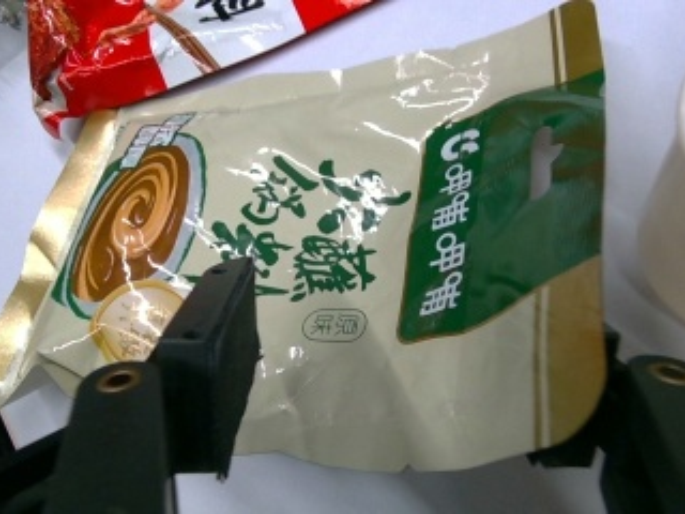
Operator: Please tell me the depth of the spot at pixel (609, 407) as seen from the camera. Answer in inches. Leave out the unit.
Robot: 2.8
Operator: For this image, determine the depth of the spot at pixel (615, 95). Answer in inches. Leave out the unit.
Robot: 5.3
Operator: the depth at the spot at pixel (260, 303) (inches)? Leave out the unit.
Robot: 5.0
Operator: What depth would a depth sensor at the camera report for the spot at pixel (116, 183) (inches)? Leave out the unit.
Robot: 6.1
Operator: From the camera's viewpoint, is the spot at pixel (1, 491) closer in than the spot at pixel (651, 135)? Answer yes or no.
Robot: yes
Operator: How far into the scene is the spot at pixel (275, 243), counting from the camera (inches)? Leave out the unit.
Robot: 5.3
